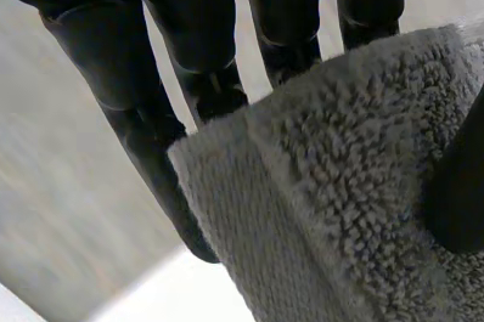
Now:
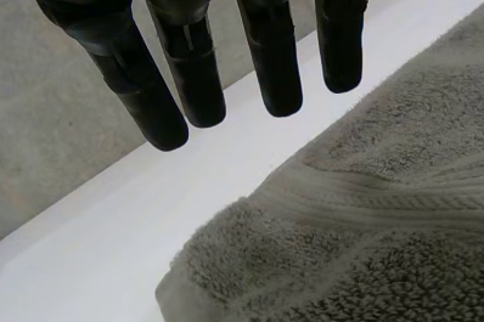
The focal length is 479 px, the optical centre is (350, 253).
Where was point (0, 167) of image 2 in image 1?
[92, 251]
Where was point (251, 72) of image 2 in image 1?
hidden
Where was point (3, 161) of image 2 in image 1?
[95, 246]
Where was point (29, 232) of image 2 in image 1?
[119, 310]
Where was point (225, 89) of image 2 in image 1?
hidden
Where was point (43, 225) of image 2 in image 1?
[131, 303]
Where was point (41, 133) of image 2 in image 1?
[128, 218]
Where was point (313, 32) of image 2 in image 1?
hidden
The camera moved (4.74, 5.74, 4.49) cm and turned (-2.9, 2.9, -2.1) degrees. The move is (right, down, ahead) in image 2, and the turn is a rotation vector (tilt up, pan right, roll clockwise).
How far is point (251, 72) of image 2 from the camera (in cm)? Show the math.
In image 1: hidden, so can't triangulate
Estimated depth: about 66.4 cm
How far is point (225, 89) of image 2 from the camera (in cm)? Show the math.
In image 1: hidden, so can't triangulate
Estimated depth: about 65.2 cm
